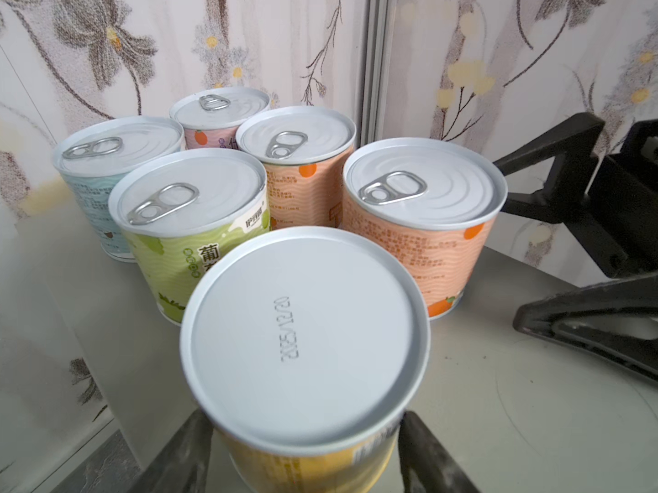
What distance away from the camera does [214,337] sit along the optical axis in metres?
0.086

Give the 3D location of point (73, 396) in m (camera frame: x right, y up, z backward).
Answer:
(-0.365, -0.201, -0.406)

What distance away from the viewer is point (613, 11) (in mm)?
471

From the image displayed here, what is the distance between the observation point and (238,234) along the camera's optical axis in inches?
5.29

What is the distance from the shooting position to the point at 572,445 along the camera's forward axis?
0.418 ft

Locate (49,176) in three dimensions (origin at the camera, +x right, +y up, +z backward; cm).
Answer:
(-30.1, 7.1, -30.3)

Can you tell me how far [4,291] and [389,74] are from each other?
74.2cm

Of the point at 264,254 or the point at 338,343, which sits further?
the point at 264,254

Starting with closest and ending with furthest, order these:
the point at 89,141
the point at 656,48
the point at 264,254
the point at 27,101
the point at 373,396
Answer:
the point at 373,396 → the point at 264,254 → the point at 89,141 → the point at 27,101 → the point at 656,48

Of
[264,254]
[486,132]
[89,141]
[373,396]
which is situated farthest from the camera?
[486,132]

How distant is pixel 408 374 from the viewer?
80 mm

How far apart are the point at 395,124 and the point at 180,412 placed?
2.413ft

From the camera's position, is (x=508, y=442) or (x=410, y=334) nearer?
(x=410, y=334)

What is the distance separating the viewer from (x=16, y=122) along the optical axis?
268 mm

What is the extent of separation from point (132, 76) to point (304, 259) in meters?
0.367

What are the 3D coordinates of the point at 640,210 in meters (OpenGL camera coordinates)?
(0.167, 0.018, -0.179)

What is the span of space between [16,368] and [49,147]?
25.2 cm

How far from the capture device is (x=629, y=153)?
0.189 m

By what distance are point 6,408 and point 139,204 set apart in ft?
1.387

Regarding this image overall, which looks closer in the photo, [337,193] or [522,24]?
[337,193]

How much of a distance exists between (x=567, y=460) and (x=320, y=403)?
0.367 feet

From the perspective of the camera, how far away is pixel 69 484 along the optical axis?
387 mm

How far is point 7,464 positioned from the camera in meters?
0.363
